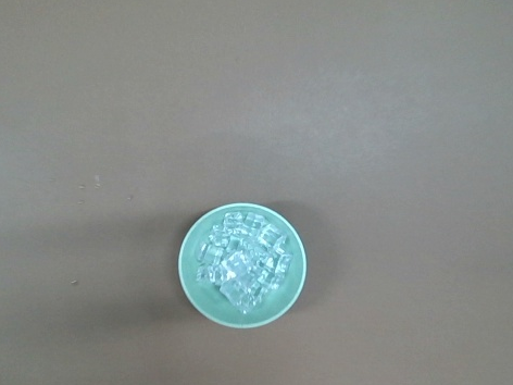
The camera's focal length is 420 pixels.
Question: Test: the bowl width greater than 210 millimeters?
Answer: No.

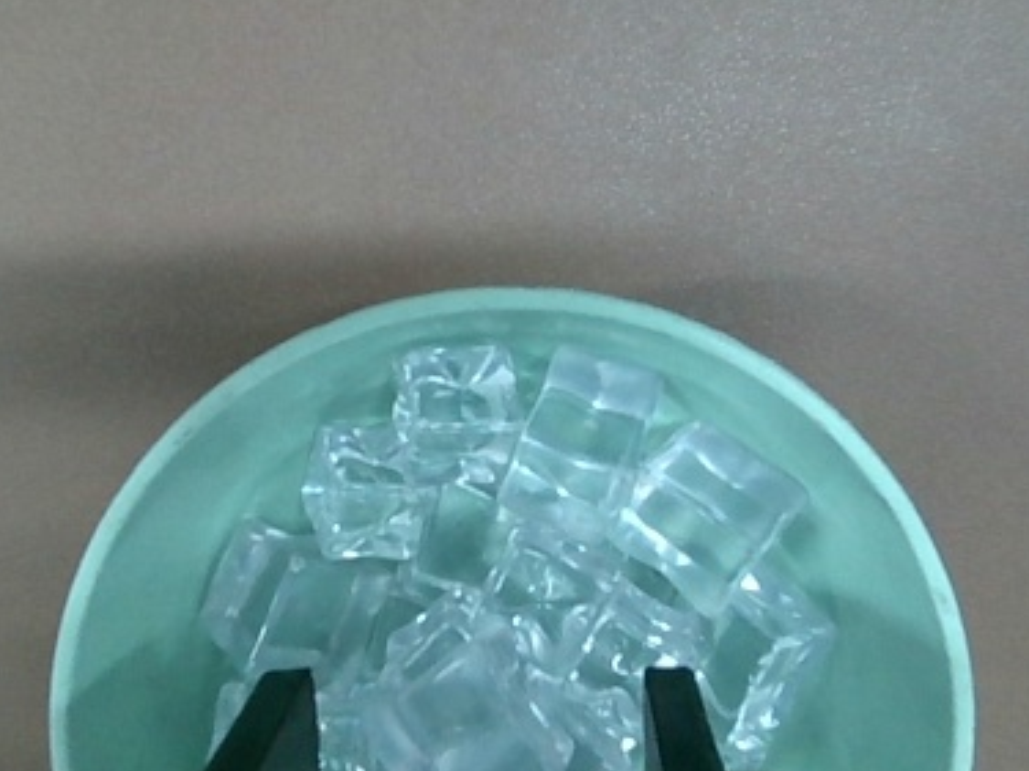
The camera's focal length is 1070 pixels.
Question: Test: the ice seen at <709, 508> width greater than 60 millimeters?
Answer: No.

